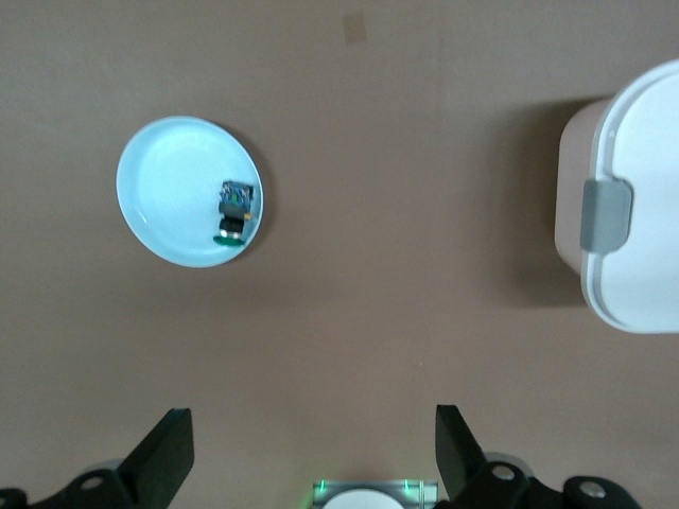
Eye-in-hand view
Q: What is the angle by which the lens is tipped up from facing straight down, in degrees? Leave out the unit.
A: 18
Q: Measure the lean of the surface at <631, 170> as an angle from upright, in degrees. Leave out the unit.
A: 90
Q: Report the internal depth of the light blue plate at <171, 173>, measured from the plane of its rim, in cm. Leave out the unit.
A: 1.7
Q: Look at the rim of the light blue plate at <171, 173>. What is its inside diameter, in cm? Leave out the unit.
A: 17.7
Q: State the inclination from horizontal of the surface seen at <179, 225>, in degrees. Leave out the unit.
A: 1
